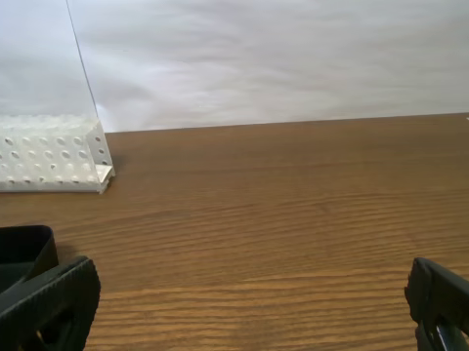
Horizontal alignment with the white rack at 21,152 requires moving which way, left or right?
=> Confirmed: left.
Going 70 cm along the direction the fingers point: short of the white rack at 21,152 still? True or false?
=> false
